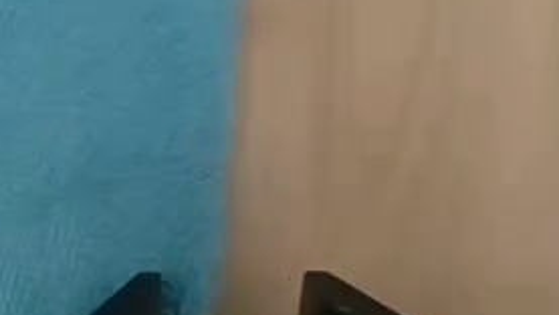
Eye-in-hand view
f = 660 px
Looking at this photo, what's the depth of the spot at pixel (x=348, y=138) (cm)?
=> 12.5 centimeters
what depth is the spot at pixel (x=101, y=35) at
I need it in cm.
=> 12.1 centimeters
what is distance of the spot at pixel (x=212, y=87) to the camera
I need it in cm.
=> 12.3 centimeters
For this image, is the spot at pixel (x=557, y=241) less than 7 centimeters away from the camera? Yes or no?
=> No
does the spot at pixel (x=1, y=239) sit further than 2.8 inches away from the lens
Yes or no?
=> Yes
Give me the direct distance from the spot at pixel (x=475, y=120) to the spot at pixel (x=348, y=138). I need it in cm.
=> 2.4 centimeters
